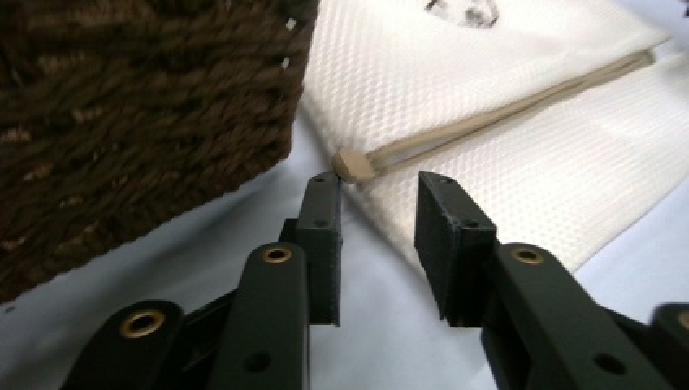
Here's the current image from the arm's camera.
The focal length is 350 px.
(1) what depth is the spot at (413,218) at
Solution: Depth: 4.5 inches.
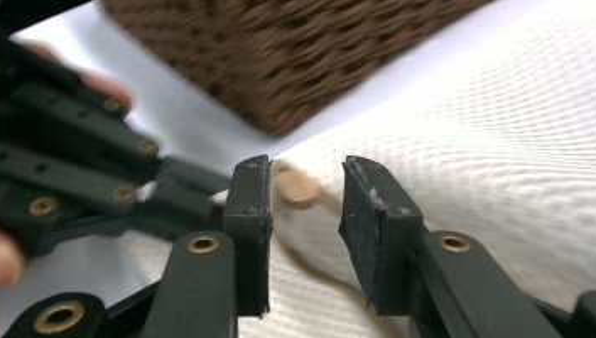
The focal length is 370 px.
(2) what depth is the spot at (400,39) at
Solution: Depth: 8.4 inches.
